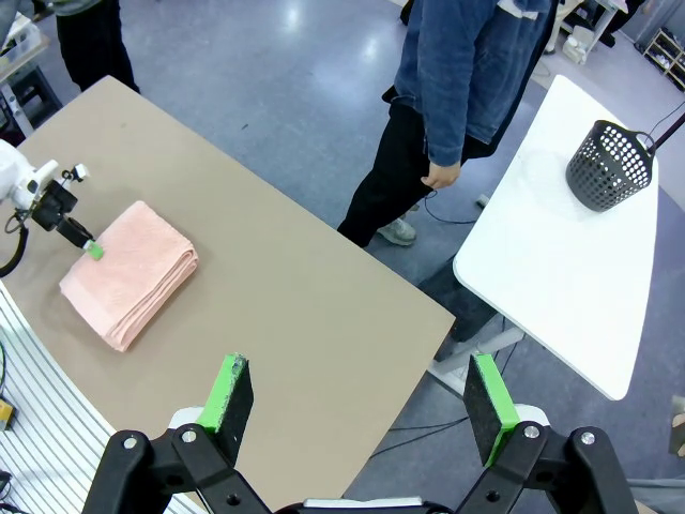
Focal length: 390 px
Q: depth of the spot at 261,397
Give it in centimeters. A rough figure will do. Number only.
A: 66
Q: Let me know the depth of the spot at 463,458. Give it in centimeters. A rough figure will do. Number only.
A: 154
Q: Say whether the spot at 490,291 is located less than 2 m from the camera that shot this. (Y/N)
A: Y
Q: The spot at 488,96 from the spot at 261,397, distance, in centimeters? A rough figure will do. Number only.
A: 80
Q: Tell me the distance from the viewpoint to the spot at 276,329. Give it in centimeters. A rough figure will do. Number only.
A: 72
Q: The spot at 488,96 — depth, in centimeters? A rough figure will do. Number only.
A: 78
